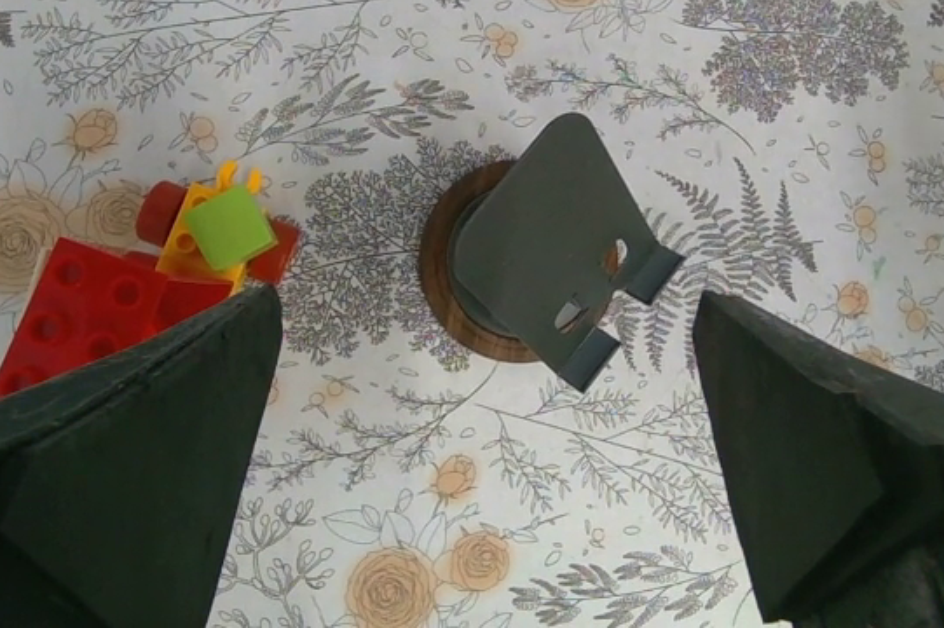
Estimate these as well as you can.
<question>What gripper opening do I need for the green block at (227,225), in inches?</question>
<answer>1.0 in</answer>
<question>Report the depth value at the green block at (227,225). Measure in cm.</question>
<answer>27.6 cm</answer>
